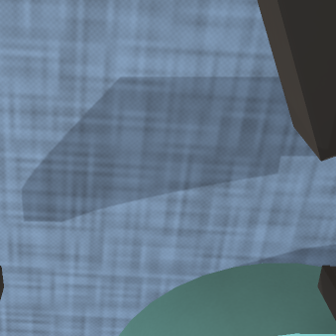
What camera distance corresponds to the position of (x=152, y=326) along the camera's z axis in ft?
0.427

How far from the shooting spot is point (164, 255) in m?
0.131

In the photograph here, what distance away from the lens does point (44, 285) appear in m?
0.132

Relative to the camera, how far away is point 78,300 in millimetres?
136

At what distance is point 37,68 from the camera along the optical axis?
106 millimetres

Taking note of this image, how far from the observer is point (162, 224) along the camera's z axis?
0.127 meters
